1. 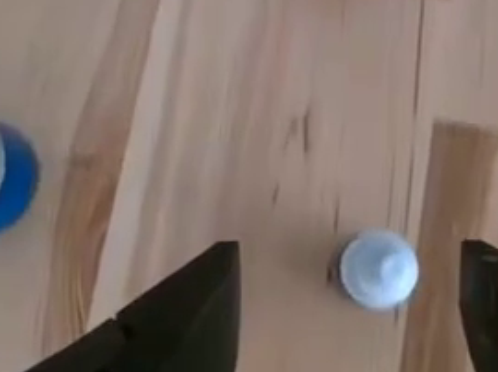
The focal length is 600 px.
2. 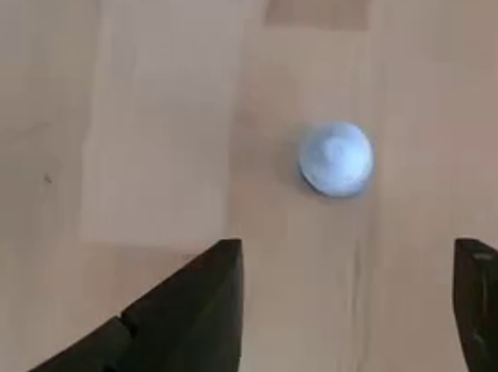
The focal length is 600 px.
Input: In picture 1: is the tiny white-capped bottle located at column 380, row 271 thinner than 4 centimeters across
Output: yes
